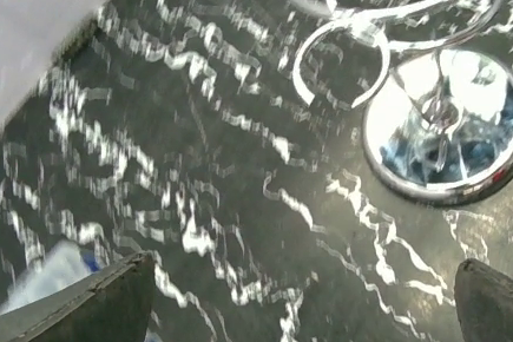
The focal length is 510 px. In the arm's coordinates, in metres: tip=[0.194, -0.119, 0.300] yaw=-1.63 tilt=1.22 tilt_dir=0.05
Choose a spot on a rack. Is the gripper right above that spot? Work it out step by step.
Rack: pixel (440, 123)
Spot straight below the gripper: (414, 336)
Gap right in the image ≈ 0.036 m
Gap up in the image ≈ 0.178 m
Image right, in the arm's axes = (cos(yaw), sin(yaw)) = (cos(-1.63), sin(-1.63)) = (-0.059, -0.998)
Image up, in the arm's axes = (-sin(yaw), cos(yaw)) = (0.998, -0.059)
Move = gap right × image right + gap up × image up = 0.036 × (-0.059, -0.998) + 0.178 × (0.998, -0.059) = (0.176, -0.046) m
New position = tip + move = (0.194, -0.119) + (0.176, -0.046) = (0.370, -0.165) m
Length of the move = √(0.176² + (-0.046)²) = 0.182 m
Lined up (within 0.02 m)? 0.182 ≥ 0.02, so no
